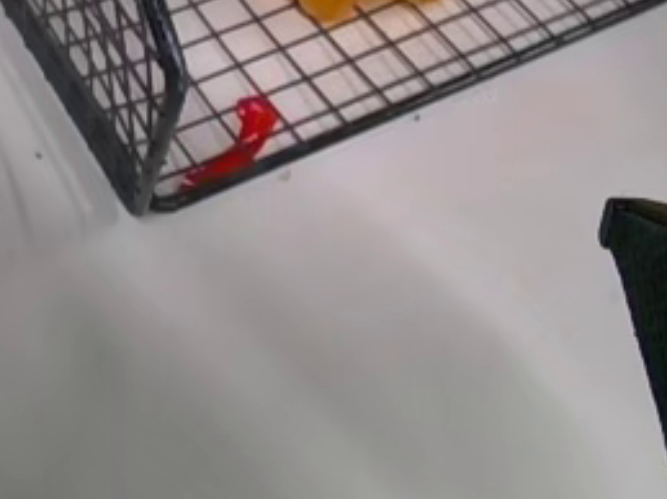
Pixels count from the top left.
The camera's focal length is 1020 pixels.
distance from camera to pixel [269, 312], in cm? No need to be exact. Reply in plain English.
In this image, the depth of pixel [269, 312] is roughly 22 centimeters.

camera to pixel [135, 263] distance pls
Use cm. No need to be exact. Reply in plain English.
The range from the camera to pixel [135, 263] is 23 centimeters.

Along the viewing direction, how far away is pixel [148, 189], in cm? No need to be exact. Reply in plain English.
From where the picture was taken, pixel [148, 189] is about 22 centimeters away.

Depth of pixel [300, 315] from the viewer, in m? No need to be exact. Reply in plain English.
From the viewpoint of this photo, pixel [300, 315] is 0.22 meters away.

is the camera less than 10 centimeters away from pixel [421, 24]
no

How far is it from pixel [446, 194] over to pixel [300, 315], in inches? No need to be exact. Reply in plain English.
Measured in 3D, the distance from pixel [446, 194] to pixel [300, 315] is 2 inches.

